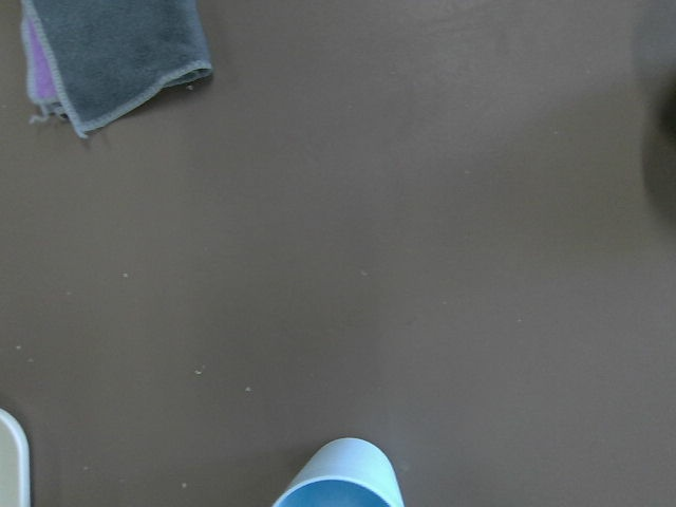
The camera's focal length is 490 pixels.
Distance of the spot at pixel (235,415) from the lens, in inches? -> 12.2 in
Let me know the depth of the spot at pixel (44,446). Report lengths in inches. -> 12.6 in
How long would a straight line from the spot at pixel (162,484) to the spot at pixel (76,417) be, in inches? -> 2.8 in
How much distance separates the camera from the spot at pixel (76,417), in inches? -> 12.6 in
